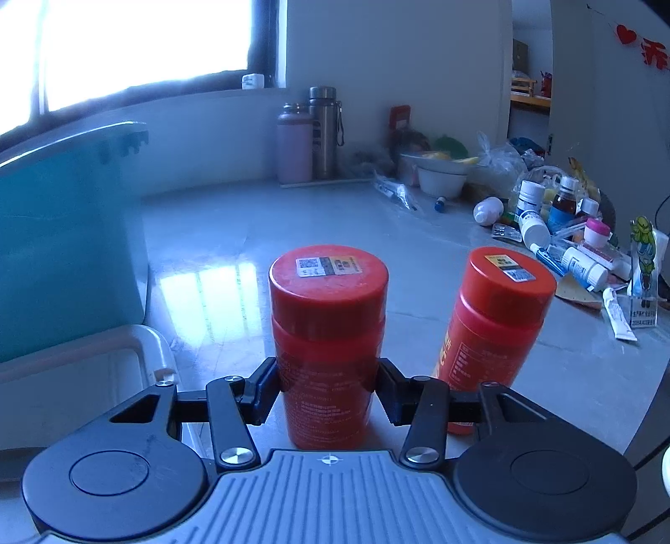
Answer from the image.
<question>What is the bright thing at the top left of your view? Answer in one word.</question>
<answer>Window</answer>
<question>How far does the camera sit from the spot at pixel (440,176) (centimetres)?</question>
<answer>about 60.1 cm</answer>
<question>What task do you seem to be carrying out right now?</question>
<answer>I seem to be gripping or releasing a red-lidded container on the table.</answer>
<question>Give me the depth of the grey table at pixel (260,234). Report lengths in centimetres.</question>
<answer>about 43.0 cm</answer>
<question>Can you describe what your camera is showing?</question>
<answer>A black gripper is around a red container on a pale, glossy table, with another red container beside it, a teal bin on the left and a clutter of bottles and tubes towards the back right.</answer>
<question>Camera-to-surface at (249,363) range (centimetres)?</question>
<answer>about 21.9 cm</answer>
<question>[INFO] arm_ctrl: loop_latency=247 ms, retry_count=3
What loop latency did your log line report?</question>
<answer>247 ms</answer>
